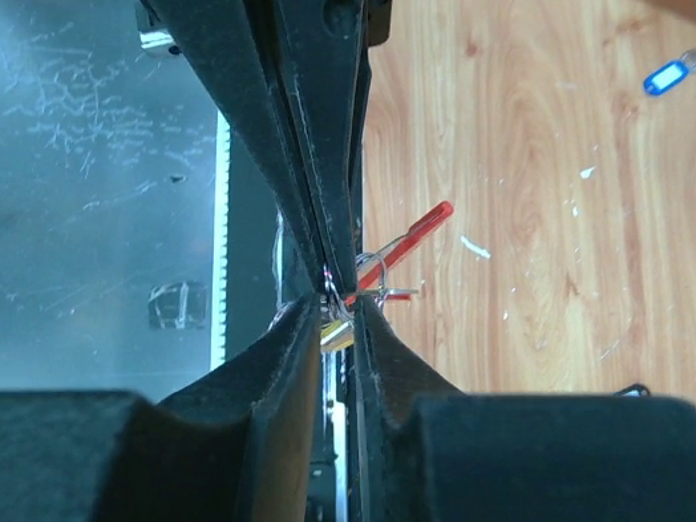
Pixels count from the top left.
Operator: For this photo, is point [222, 444] or point [100, 51] closer to the camera?
Robot: point [222, 444]
Operator: Between point [441, 290] and point [161, 469], which is at greater depth?
Robot: point [441, 290]
Operator: Which object, point [670, 357] or point [357, 45], has more distance to the camera?
Robot: point [670, 357]
